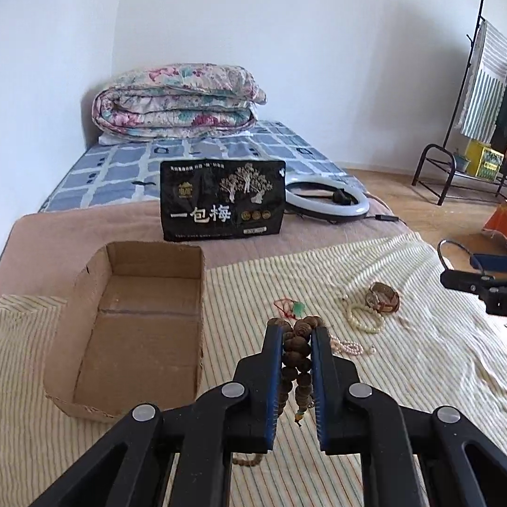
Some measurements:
i need the depth for the green pendant at x=297, y=308
[millimetres] Reply in plain English.
Answer: The depth of the green pendant at x=297, y=308 is 425 mm.
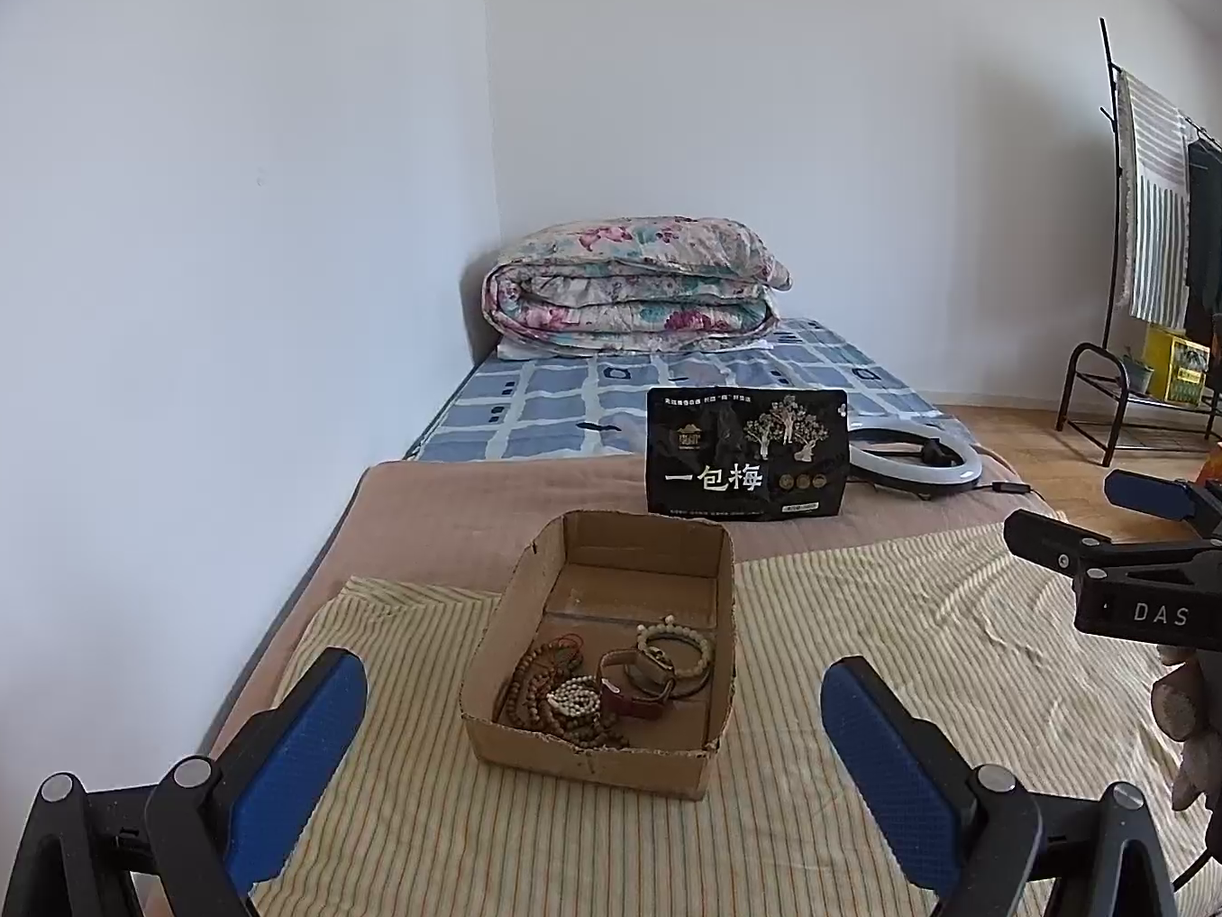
i need the depth for the striped cloth at x=587, y=878
[millimetres] Reply in plain English.
Answer: The depth of the striped cloth at x=587, y=878 is 281 mm.
